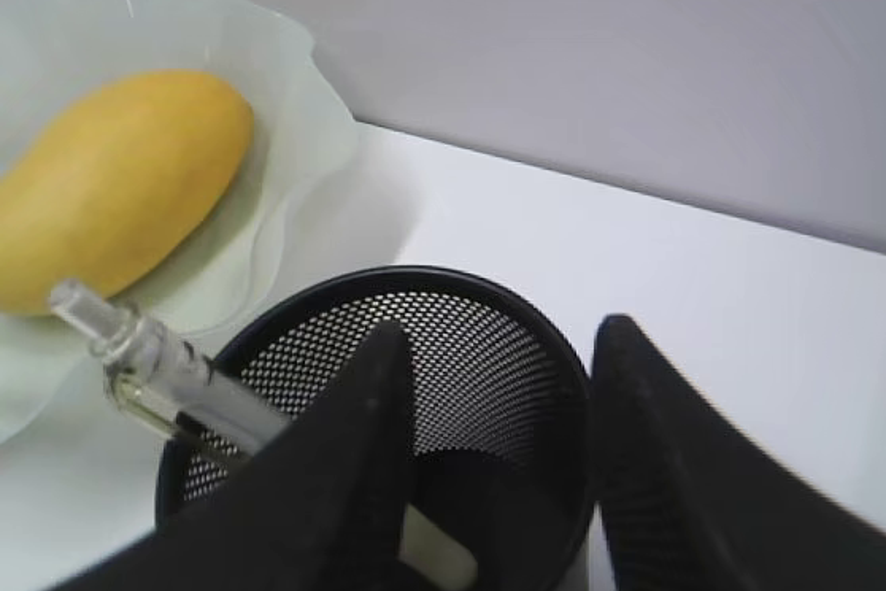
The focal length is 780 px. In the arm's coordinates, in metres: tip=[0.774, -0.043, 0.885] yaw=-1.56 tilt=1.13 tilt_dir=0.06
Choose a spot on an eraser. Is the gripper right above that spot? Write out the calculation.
Eraser: at (432, 553)
Going straight down, the gripper lands at: (543, 579)
Gap right in the image: about -0.024 m
Gap up in the image: about -0.002 m
Image right, in the arm's axes = (cos(yaw), sin(yaw)) = (cos(-1.56), sin(-1.56)) = (0.011, -1.000)
Image up, in the arm's axes = (-sin(yaw), cos(yaw)) = (1.000, 0.011)
Move = gap right * image right + gap up * image up = -0.024 * (0.011, -1.000) + (-0.002) * (1.000, 0.011) = (-0.002, 0.024) m
Goal = tip + move = (0.774, -0.043) + (-0.002, 0.024) = (0.772, -0.019) m
Length of the move = sqrt((-0.002)^2 + 0.024^2) = 0.024 m
Lined up (within 0.02 m)? 0.024 >= 0.02, so no
